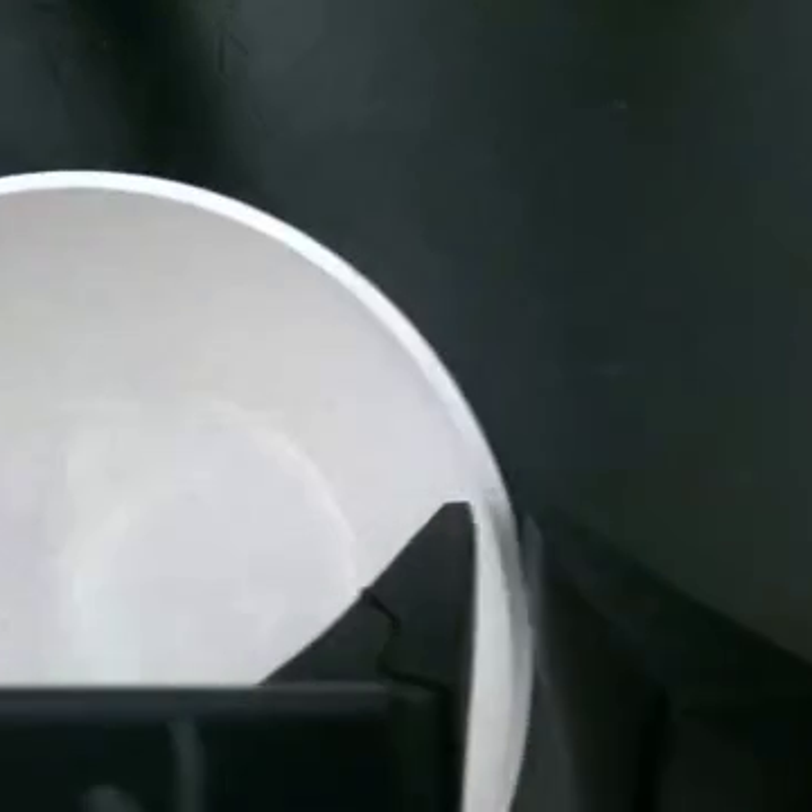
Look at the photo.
From the fingertips, the distance to the white bowl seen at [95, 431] comes to nine centimetres.
